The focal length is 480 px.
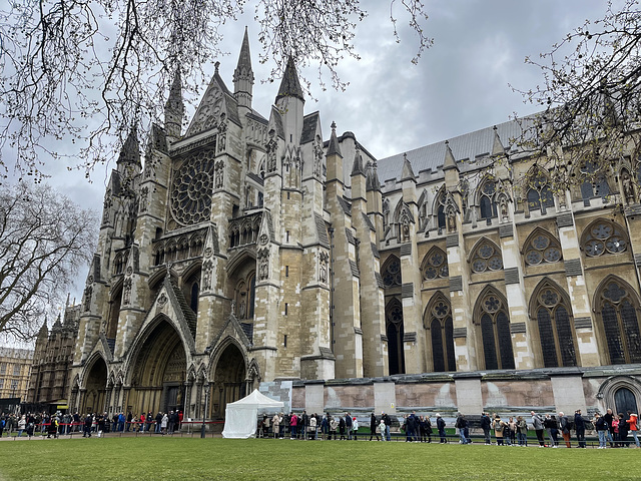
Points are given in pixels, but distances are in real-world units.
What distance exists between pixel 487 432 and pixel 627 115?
10877mm

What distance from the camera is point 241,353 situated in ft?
75.8

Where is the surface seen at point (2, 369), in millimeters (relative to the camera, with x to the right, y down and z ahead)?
(-50478, 20430, 76438)

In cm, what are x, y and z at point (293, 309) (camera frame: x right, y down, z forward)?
(-129, 333, 2339)

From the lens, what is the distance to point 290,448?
510 inches

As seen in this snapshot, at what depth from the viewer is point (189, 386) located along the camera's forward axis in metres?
23.7

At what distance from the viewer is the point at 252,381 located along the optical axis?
2186cm

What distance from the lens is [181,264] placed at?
91.9 feet

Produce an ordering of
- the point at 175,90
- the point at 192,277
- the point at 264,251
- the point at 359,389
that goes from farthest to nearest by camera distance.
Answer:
the point at 192,277, the point at 264,251, the point at 359,389, the point at 175,90

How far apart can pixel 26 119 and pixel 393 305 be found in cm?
2795

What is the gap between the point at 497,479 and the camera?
653 cm

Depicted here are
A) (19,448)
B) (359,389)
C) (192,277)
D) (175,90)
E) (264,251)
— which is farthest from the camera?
(192,277)

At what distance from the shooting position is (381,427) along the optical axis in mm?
16844

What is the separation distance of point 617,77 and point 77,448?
49.8ft

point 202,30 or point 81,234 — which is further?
point 81,234

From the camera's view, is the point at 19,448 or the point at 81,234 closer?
the point at 19,448

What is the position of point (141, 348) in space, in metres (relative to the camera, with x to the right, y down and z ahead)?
(-9.80, 5.90, 26.41)

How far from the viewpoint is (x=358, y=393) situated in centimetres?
1934

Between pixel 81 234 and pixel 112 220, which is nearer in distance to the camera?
pixel 81 234

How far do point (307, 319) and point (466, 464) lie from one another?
1493cm

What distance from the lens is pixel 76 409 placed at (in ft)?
90.8

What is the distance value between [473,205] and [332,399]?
16.8 metres

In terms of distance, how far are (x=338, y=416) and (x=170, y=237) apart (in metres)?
15.4
